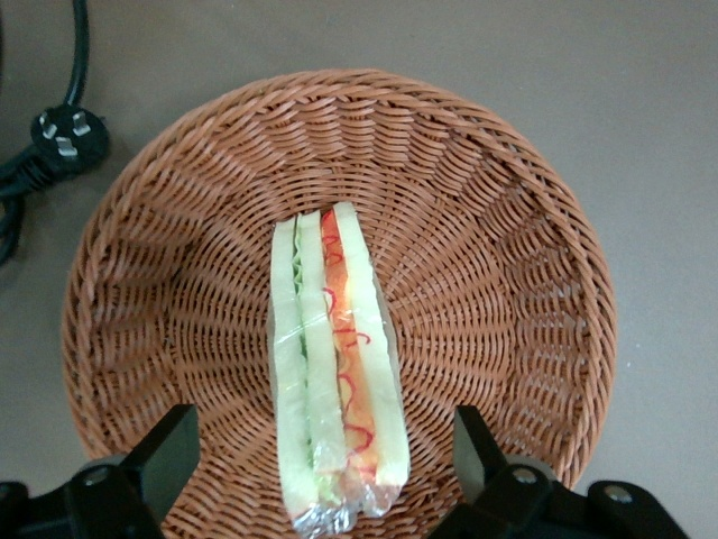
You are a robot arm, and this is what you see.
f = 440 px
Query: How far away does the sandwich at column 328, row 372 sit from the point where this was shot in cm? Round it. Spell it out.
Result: Eighteen centimetres
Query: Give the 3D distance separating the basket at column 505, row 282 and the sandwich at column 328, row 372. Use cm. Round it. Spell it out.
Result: Fourteen centimetres
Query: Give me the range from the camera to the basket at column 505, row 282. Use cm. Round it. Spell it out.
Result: Twenty-seven centimetres
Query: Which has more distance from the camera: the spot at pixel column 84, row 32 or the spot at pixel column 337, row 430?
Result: The spot at pixel column 84, row 32
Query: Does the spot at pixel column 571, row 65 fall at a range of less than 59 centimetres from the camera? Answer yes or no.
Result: Yes
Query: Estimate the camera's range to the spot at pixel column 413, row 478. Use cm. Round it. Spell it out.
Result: Twenty-eight centimetres
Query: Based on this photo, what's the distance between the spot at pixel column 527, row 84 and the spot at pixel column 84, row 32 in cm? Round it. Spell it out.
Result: Twenty-seven centimetres
